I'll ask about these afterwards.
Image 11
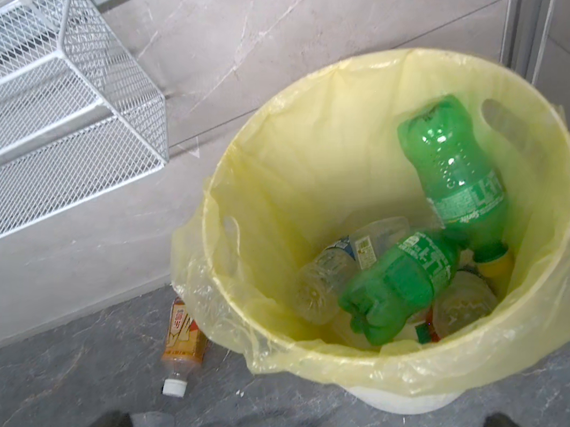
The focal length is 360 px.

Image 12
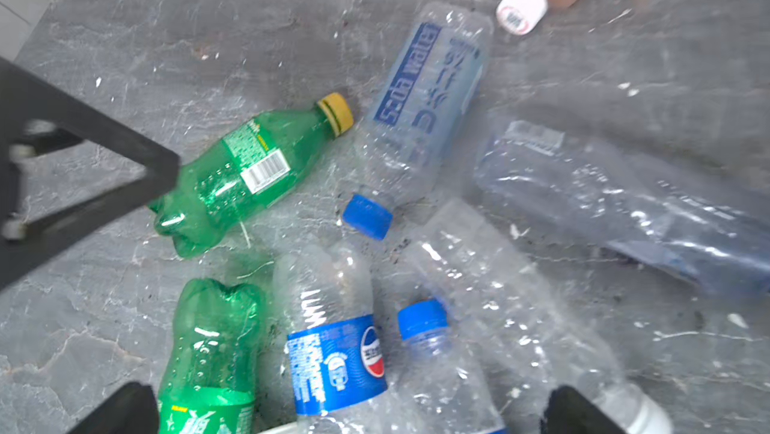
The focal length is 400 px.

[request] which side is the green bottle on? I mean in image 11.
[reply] right
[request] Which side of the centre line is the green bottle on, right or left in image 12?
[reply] left
